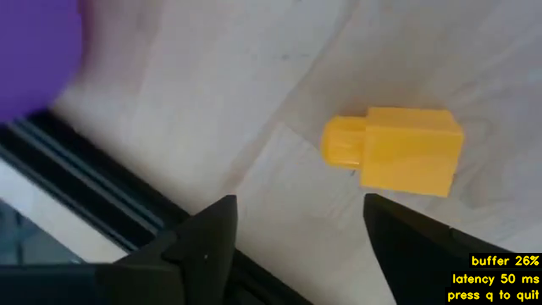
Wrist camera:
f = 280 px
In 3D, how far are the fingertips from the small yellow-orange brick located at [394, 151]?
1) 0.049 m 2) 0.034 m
1) 0.049 m
